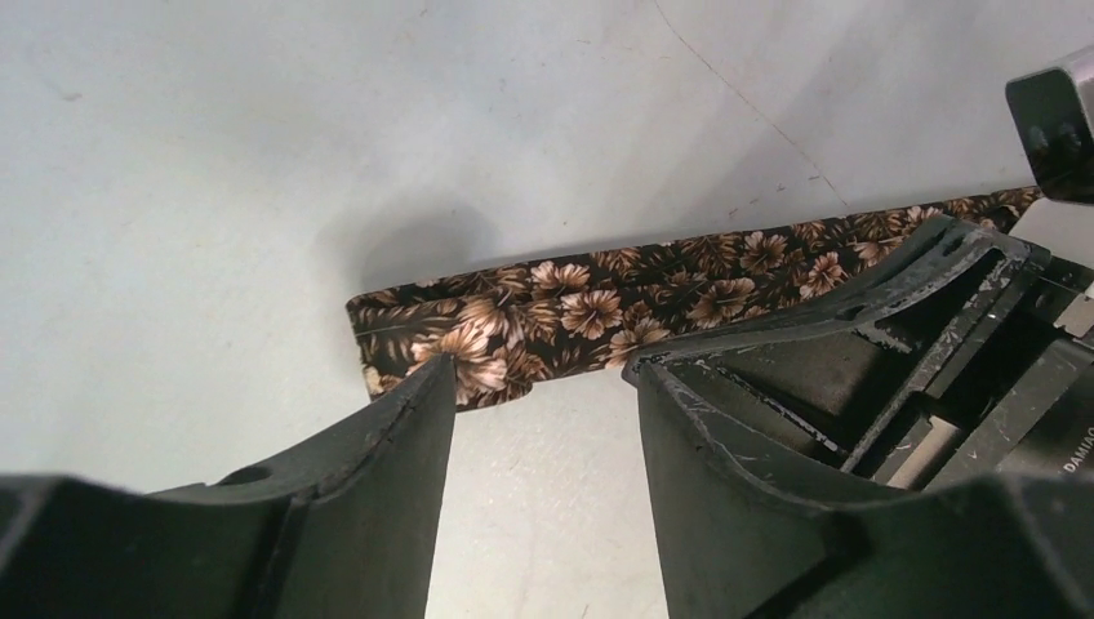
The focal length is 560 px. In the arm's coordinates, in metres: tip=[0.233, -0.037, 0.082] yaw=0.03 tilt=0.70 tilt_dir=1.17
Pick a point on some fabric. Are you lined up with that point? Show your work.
Fabric: at (552, 329)
Going straight down, the gripper lands at: (502, 334)
Error right in the picture ~ 0.028 m
Error up in the picture ~ -0.009 m
Picture right, in the arm's axes = (cos(yaw), sin(yaw)) = (cos(0.03), sin(0.03)) = (1.000, 0.030)
Picture up, in the arm's axes = (-sin(yaw), cos(yaw)) = (-0.030, 1.000)
Move = error right * picture right + error up * picture up = 0.028 * (1.000, 0.030) + (-0.009) * (-0.030, 1.000) = (0.028, -0.008) m
Target = tip + move = (0.233, -0.037) + (0.028, -0.008) = (0.261, -0.045) m
Distance to move = sqrt(0.028**2 + (-0.008)**2) = 0.029 m
Lined up (within 0.02 m)? 0.029 >= 0.02, so no
